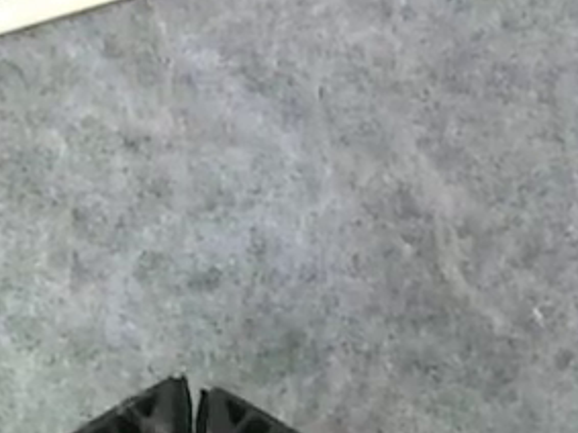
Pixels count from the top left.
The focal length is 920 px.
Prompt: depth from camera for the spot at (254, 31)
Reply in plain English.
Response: The spot at (254, 31) appears at a camera distance of 6.8 inches.

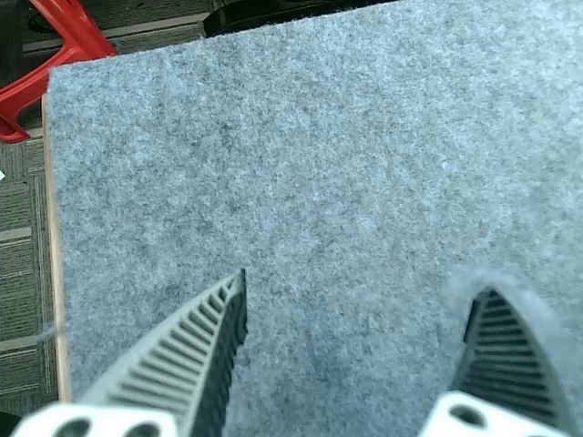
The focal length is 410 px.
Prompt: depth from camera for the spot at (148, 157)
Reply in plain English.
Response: The spot at (148, 157) appears at a camera distance of 6.6 inches.

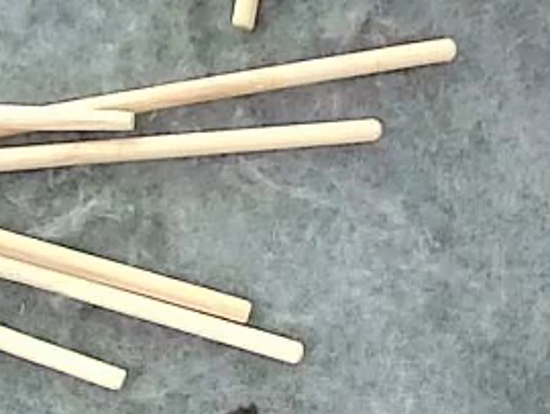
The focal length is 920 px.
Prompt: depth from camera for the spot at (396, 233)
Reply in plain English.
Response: The spot at (396, 233) appears at a camera distance of 9.1 inches.

